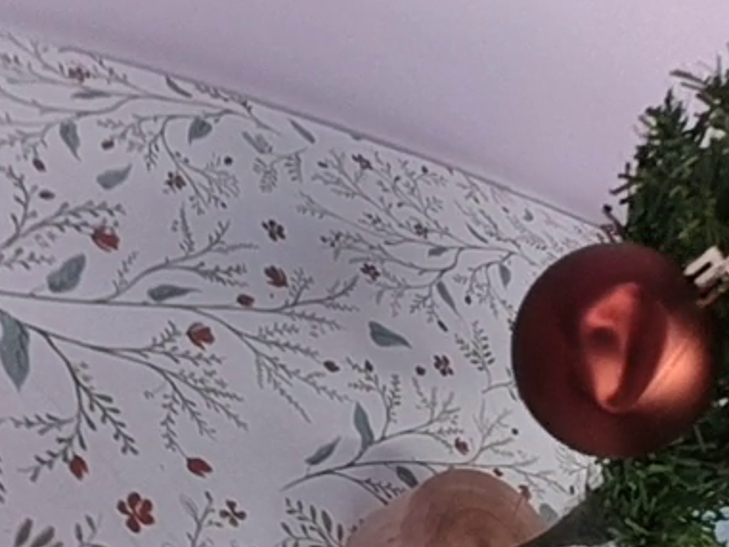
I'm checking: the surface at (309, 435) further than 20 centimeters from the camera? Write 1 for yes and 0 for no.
1

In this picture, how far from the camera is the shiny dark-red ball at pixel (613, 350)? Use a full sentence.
The camera sees the shiny dark-red ball at pixel (613, 350) at a depth of 11.8 centimeters.

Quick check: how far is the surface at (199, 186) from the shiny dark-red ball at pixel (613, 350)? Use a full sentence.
Measured point to point, the surface at (199, 186) and the shiny dark-red ball at pixel (613, 350) are 32.9 centimeters apart.

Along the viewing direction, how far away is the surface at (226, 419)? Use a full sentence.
In camera coordinates, the surface at (226, 419) has a depth of 30.7 centimeters.

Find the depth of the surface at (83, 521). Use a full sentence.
The photo places the surface at (83, 521) at a depth of 23.4 centimeters.

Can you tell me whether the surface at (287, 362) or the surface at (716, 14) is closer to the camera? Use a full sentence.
In the depth comparison of the surface at (287, 362) and the surface at (716, 14), the closer one is the surface at (287, 362).

